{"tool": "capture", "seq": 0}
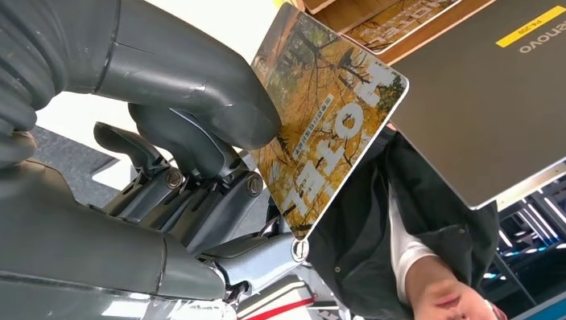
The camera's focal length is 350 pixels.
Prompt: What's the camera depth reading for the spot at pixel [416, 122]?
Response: ~376 millimetres.

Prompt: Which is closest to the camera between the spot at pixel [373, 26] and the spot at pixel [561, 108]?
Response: The spot at pixel [373, 26].

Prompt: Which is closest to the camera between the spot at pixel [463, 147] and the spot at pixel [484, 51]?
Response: The spot at pixel [463, 147].

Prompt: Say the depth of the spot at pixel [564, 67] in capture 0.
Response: ~343 millimetres.

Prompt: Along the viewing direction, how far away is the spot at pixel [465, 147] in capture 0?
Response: ~338 millimetres.

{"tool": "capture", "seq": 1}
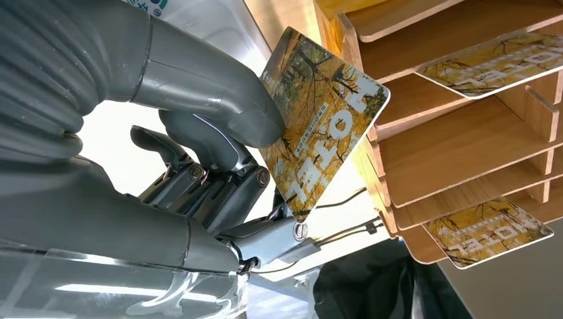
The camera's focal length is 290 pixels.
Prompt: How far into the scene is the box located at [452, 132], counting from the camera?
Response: ~206 millimetres.

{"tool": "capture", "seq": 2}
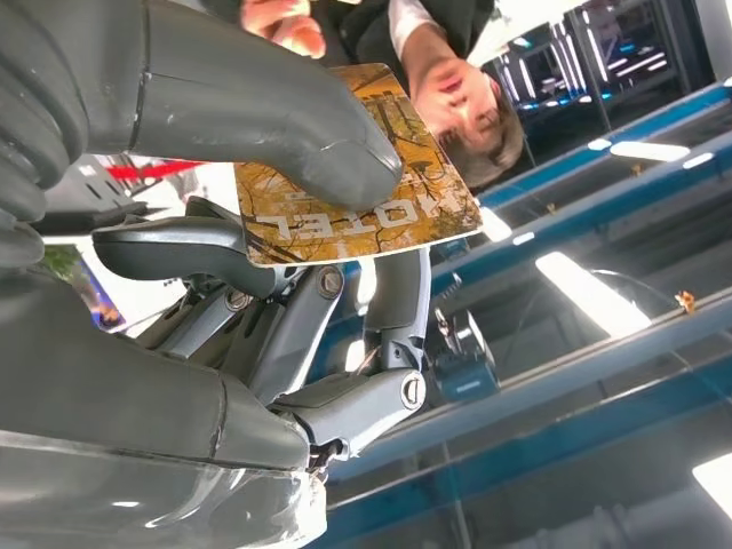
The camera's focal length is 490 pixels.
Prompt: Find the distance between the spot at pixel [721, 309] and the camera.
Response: ~2313 millimetres.

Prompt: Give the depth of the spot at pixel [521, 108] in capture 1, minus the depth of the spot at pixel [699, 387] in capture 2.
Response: -2049 millimetres.

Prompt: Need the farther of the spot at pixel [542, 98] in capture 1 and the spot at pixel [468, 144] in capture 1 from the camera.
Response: The spot at pixel [468, 144] in capture 1.

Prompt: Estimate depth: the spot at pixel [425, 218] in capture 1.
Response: ~196 millimetres.

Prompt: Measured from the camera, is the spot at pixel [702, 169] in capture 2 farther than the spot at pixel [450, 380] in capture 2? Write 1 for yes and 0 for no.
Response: 1

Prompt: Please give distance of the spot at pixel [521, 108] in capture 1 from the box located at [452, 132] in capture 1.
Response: ~42 millimetres.

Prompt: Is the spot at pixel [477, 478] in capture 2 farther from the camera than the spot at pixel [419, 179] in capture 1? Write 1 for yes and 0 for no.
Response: 1

